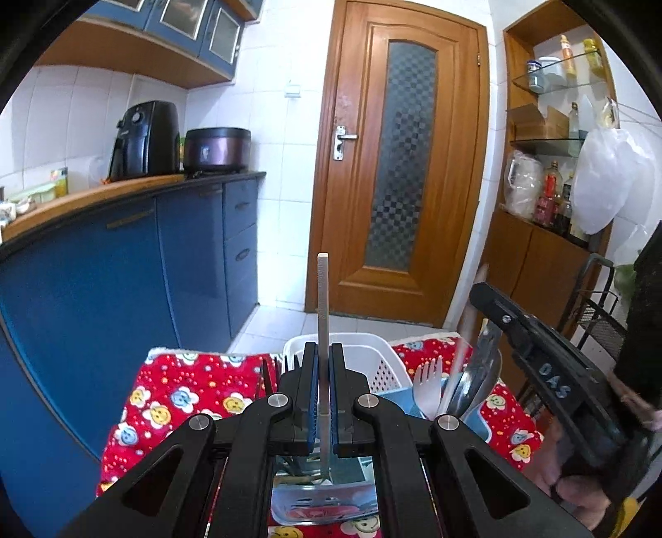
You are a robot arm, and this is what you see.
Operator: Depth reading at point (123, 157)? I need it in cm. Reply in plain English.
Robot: From the lens, point (123, 157) is about 56.6 cm away.
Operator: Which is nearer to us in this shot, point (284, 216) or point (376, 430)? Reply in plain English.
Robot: Comparing how far point (284, 216) and point (376, 430) are from the camera, the nearer is point (376, 430).
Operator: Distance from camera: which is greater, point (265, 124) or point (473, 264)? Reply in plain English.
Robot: Of the pair point (265, 124) and point (473, 264), the one farther out is point (473, 264).
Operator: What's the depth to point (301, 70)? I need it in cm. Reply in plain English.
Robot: The camera is separated from point (301, 70) by 95.7 cm.
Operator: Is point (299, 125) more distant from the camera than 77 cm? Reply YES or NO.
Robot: YES.
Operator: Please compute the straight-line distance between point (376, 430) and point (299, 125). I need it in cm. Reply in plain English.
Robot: The actual distance between point (376, 430) and point (299, 125) is close to 133.3 cm.
